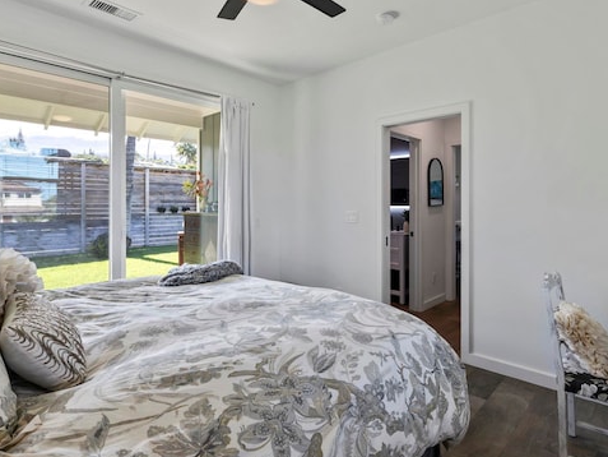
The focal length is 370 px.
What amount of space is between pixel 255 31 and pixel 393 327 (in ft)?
9.03

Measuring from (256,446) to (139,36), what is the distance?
11.1 feet

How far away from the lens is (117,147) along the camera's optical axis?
127 inches

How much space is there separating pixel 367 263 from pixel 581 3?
2607 millimetres

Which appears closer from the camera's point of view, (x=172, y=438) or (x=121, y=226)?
(x=172, y=438)

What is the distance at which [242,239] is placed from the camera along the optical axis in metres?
3.89

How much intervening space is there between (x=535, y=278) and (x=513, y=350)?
0.58m

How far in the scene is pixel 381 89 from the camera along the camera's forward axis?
3.53 meters

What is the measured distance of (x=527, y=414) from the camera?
7.30 ft

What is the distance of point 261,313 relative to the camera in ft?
5.23

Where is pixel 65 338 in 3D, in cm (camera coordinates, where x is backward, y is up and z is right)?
(-108, -31, -67)

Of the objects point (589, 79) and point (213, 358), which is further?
point (589, 79)

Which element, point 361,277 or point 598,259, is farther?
point 361,277

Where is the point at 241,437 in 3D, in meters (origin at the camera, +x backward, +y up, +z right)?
(-0.87, -0.49, -0.14)

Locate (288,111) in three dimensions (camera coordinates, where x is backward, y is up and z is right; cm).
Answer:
(-440, 138, -17)

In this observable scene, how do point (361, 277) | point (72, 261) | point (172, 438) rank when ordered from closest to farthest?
1. point (172, 438)
2. point (72, 261)
3. point (361, 277)

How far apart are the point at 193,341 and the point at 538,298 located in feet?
8.15

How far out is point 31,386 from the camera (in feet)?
3.41

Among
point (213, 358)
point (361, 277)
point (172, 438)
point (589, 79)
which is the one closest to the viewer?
point (172, 438)

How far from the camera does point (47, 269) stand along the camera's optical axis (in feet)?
9.82

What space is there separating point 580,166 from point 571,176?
8cm

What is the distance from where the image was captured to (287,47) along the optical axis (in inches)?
136

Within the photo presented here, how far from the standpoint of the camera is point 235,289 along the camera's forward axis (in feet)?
6.93
